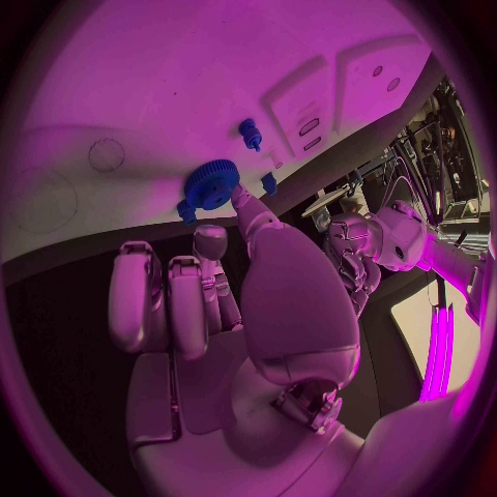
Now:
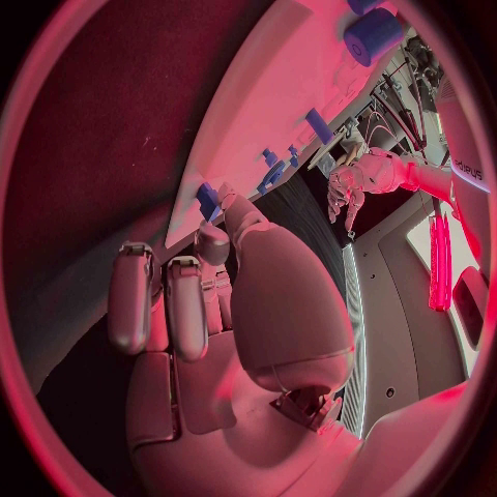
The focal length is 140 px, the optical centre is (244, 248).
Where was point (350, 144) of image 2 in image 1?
[349, 204]
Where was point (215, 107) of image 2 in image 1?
out of view
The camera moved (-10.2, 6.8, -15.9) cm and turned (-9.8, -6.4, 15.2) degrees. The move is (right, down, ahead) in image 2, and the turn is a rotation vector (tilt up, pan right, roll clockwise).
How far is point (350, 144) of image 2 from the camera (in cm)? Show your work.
Match in image 1: (349, 204)
Lens distortion: too large to triangulate
Estimated depth ≈ 132.5 cm
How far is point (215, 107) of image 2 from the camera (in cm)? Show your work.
Match in image 1: out of view, so can't triangulate
Estimated depth ≈ 6.4 cm
